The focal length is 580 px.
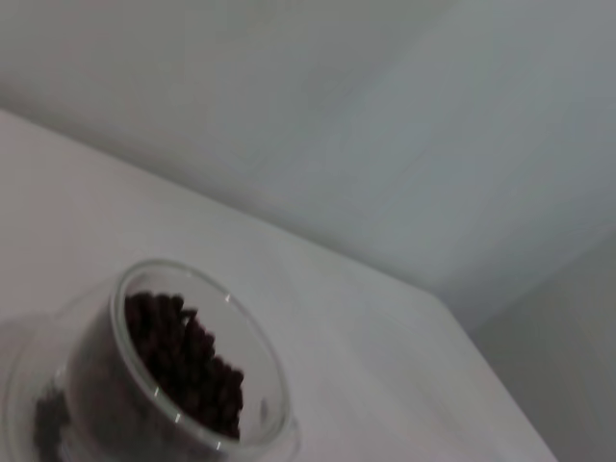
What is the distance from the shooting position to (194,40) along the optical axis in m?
0.41

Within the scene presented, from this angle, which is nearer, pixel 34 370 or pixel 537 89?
pixel 34 370

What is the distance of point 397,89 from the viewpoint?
547 millimetres

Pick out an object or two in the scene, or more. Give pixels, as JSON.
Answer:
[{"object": "glass", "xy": [145, 376]}]

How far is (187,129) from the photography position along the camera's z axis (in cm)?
46.5

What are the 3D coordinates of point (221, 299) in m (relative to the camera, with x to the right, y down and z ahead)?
(-0.036, 0.030, 0.262)

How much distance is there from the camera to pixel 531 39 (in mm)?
581

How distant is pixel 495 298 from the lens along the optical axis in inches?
42.89

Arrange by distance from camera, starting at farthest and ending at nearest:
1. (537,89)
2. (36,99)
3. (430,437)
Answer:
(537,89) > (430,437) > (36,99)

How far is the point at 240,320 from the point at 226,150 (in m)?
0.27

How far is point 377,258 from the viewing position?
2.560 ft

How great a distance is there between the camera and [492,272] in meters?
0.99

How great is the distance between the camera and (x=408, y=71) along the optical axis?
1.753 feet

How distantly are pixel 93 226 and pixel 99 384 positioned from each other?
17.9 centimetres

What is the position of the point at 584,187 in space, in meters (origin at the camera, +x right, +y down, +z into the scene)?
(0.430, -0.071, 0.900)

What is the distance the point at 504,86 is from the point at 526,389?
63.3 centimetres

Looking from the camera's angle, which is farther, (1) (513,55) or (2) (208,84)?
(1) (513,55)

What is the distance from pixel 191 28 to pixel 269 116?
11.4 cm
